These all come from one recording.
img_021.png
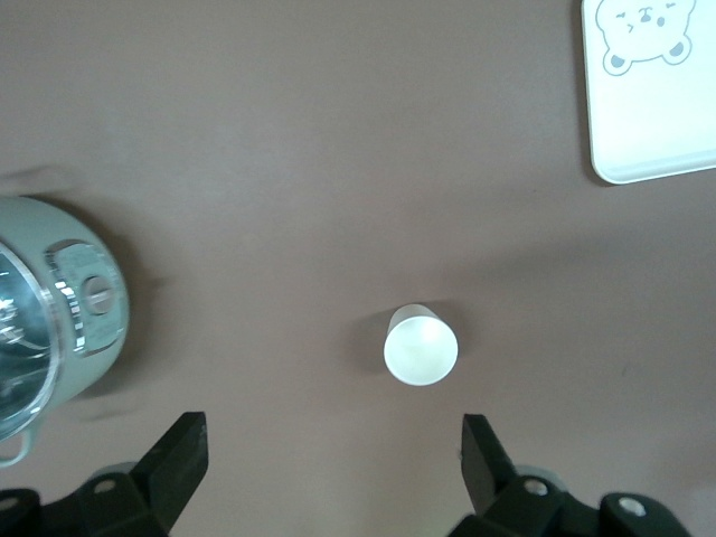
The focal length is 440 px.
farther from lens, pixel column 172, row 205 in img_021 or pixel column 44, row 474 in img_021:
Pixel column 44, row 474 in img_021.
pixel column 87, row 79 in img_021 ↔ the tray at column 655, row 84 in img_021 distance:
24.8 in.
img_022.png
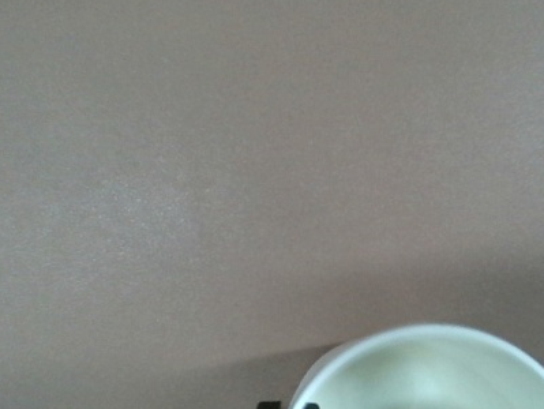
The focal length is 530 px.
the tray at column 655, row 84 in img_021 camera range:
18.5 in.
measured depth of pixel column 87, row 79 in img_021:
19.0 in.
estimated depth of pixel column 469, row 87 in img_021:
18.8 in.
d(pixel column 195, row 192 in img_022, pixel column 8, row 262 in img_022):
2.9 in.
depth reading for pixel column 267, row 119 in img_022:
8.0 in.
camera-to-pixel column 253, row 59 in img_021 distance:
18.7 in.
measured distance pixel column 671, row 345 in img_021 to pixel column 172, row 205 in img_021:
24.9 in.
